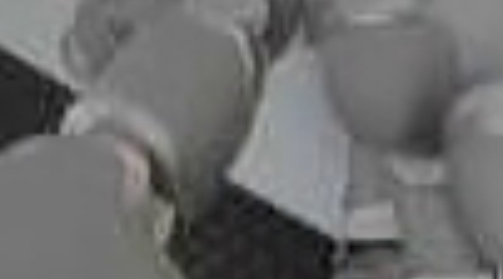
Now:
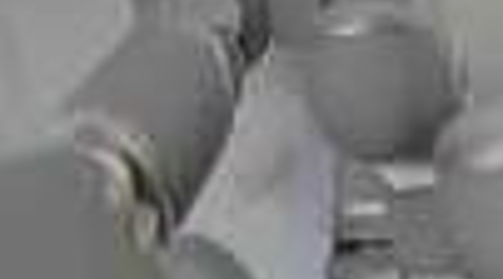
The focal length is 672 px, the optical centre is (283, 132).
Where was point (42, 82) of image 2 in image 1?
out of view
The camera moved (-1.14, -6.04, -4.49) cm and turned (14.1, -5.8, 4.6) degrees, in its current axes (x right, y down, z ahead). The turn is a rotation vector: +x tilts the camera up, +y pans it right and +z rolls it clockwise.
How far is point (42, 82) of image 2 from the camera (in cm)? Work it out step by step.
In image 1: out of view, so can't triangulate
Depth by eye: about 23.4 cm
